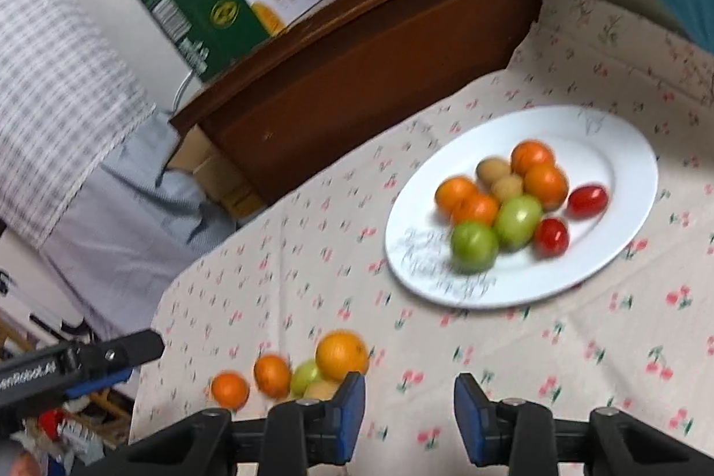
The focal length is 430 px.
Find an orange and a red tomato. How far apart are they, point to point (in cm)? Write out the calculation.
Orange: at (342, 353), depth ≈ 25.6 cm
Red tomato: at (550, 239), depth ≈ 23.7 cm
Difference across the image ≈ 13.9 cm
Depth difference = 25.6 - 23.7 = 1.9 cm
Distance = √(difference across the image² + depth difference²) = √(13.9² + 1.9²) = 14.0 cm
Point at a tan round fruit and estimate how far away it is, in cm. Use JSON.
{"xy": [508, 186], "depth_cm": 27.5}
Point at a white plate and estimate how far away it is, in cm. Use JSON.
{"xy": [598, 147], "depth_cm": 28.2}
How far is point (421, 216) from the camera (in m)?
0.333
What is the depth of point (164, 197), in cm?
63.7
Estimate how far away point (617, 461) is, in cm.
6.5
